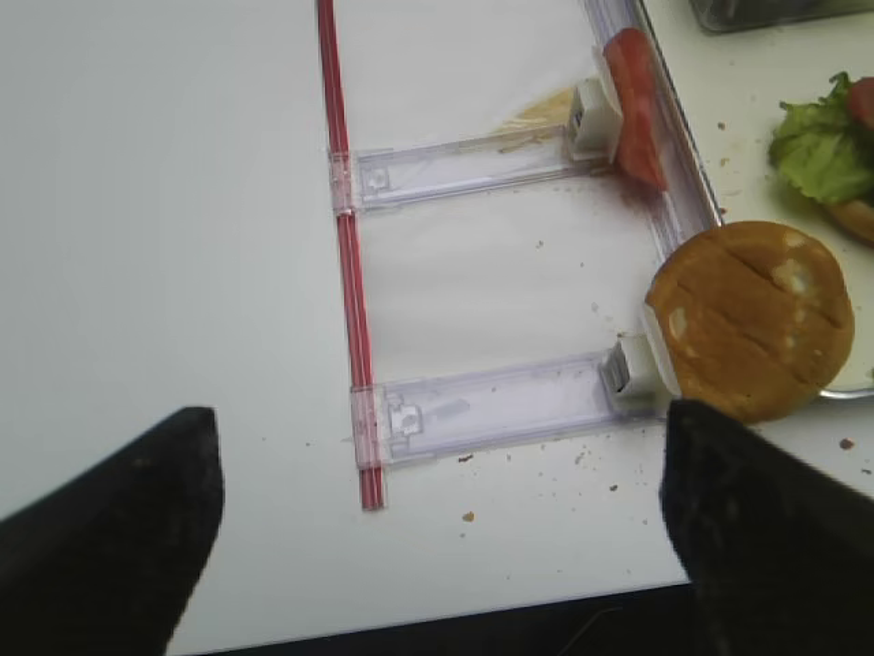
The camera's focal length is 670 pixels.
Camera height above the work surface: 317 mm
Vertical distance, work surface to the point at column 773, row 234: 59 mm
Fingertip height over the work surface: 195 mm
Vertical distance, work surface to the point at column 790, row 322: 57 mm
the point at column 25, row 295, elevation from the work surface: 0 mm
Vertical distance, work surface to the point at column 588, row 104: 44 mm
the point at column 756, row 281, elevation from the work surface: 52 mm
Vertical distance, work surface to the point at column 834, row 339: 63 mm
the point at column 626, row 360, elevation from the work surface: 40 mm
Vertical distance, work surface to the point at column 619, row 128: 40 mm
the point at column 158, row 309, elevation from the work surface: 0 mm
